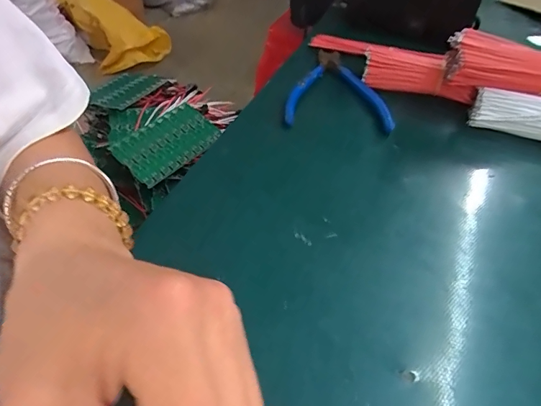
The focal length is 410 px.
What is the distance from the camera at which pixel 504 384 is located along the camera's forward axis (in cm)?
21.4

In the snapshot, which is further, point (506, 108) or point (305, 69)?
point (305, 69)

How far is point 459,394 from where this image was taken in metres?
0.206

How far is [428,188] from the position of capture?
1.046ft

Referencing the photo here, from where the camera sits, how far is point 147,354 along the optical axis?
10.3 cm

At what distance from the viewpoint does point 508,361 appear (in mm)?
223

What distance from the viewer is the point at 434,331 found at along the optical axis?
0.749ft

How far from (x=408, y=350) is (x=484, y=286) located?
0.235ft

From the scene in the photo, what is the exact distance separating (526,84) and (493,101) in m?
0.029

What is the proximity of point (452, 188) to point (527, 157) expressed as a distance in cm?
9.4

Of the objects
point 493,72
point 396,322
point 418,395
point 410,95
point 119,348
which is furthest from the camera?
point 410,95

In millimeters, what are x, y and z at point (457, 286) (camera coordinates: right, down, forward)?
(115, 51, 249)

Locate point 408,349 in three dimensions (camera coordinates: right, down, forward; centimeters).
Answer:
(7.5, 7.9, 22.0)

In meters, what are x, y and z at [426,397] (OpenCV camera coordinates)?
(0.078, 0.097, 0.203)

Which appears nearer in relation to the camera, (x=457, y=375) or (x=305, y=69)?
(x=457, y=375)

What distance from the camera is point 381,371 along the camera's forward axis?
0.690 feet

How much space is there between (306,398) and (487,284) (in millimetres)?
137

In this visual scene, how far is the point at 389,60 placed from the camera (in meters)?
0.385

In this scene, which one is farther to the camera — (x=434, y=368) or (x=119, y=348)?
(x=434, y=368)

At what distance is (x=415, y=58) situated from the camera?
39.0 cm

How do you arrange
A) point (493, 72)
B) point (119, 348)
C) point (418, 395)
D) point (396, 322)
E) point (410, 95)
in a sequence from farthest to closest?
point (410, 95), point (493, 72), point (396, 322), point (418, 395), point (119, 348)

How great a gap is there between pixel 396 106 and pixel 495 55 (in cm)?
9.2

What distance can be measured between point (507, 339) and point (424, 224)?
8.6cm
